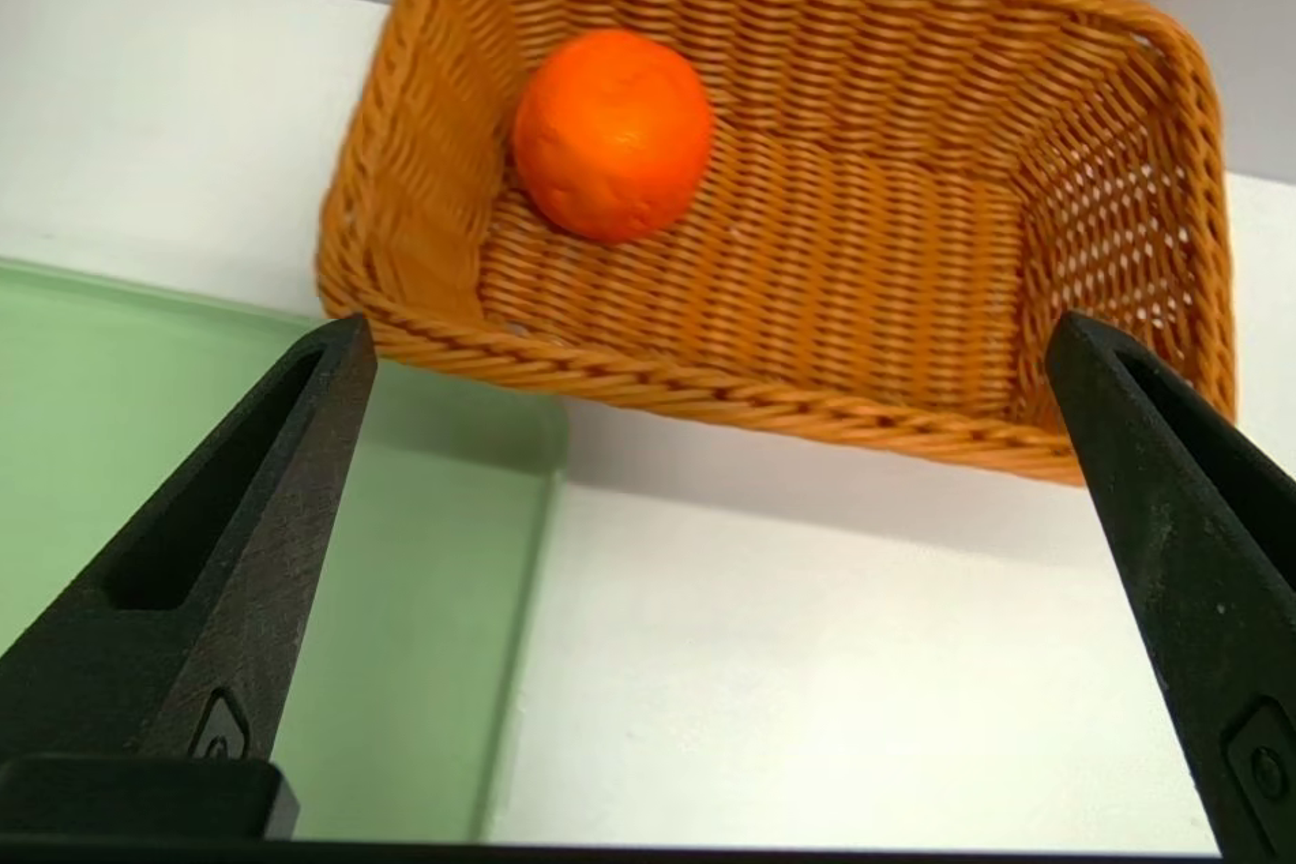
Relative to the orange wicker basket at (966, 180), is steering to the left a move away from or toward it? away from
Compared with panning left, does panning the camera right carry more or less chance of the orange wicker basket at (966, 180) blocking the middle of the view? more
